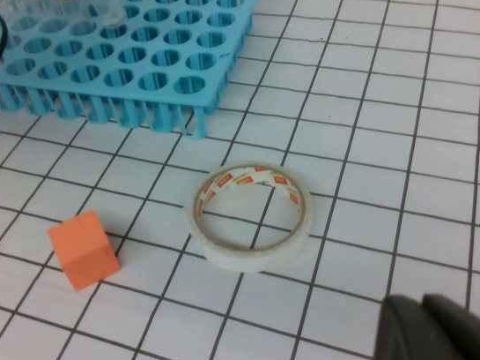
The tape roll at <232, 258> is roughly 9.2 cm across.
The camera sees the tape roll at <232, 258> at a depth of 37.1 cm.
